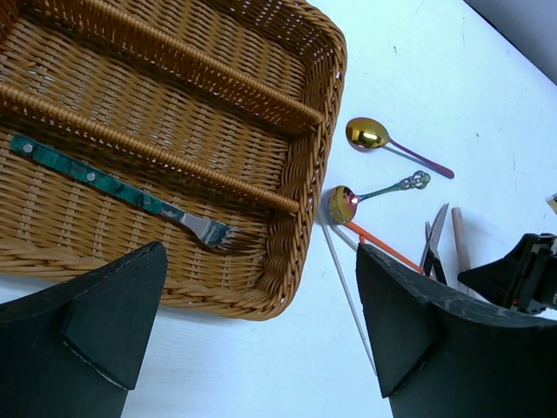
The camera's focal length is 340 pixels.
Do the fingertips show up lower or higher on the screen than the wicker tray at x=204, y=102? lower
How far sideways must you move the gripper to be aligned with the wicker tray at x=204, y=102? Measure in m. 0.060 left
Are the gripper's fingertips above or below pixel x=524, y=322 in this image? above
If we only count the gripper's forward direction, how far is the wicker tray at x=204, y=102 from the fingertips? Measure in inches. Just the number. 8.0
